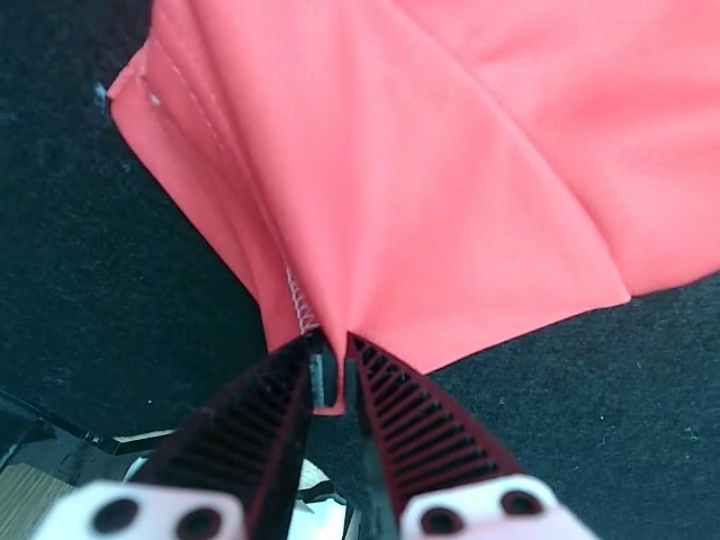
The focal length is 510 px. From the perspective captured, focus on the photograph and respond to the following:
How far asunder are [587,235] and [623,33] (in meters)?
0.055

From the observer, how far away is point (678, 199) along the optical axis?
0.475 feet

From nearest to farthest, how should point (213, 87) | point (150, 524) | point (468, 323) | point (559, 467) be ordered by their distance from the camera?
point (150, 524)
point (213, 87)
point (468, 323)
point (559, 467)

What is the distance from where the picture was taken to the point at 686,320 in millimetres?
174

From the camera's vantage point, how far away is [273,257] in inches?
6.09

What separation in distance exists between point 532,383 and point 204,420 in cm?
13.9

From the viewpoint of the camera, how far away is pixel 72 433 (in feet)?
0.731

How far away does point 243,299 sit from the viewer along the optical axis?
183mm

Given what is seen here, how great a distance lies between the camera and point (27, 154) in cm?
15.6

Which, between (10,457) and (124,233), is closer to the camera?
(124,233)

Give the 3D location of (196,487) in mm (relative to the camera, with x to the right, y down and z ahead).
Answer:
(-28, 34, 79)

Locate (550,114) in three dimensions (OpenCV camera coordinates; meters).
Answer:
(0.048, -0.043, 0.140)

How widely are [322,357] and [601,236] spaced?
0.092m

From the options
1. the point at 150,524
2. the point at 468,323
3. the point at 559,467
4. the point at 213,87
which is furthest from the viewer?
the point at 559,467

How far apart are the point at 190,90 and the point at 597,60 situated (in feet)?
0.348

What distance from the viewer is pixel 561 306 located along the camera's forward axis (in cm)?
16.7

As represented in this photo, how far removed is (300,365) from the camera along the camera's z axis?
11.8cm

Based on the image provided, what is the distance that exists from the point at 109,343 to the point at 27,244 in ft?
0.153

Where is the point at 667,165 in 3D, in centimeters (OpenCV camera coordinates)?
(8.1, -2.9, 14.1)

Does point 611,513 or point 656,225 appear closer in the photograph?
point 656,225

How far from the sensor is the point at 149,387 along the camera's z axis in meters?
0.210

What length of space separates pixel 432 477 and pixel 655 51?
117 mm

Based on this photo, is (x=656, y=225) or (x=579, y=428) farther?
(x=579, y=428)
